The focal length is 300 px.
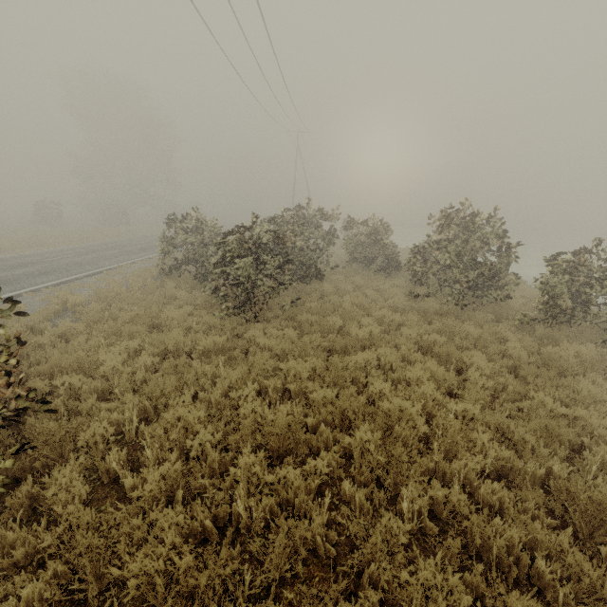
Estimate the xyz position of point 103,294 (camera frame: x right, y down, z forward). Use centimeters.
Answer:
(-659, -30, 1002)

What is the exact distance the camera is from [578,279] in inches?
340

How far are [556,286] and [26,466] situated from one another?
39.6 ft

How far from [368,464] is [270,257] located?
6.35 metres

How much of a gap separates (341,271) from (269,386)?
32.1 feet

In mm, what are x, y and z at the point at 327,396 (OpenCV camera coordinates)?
(432, 1668, 5418)

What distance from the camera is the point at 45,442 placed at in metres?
4.22

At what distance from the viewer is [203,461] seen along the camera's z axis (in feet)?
14.1

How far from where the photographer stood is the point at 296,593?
301 centimetres

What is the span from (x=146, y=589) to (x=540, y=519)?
4.25m

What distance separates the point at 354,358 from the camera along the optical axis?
6684 millimetres

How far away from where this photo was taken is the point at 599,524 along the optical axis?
365cm

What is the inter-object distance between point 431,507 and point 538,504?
154 centimetres

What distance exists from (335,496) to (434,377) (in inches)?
130

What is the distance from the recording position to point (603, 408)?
540cm

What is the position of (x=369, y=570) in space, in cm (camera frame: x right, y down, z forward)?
(64, 260, 296)

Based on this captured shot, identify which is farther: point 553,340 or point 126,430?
point 553,340

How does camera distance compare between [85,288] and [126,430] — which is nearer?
[126,430]

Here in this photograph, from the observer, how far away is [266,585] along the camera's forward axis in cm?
306

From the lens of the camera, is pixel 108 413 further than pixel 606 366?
No

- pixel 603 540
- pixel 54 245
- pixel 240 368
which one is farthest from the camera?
pixel 54 245

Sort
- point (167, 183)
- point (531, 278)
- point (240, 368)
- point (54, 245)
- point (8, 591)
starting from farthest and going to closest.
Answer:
1. point (167, 183)
2. point (54, 245)
3. point (531, 278)
4. point (240, 368)
5. point (8, 591)
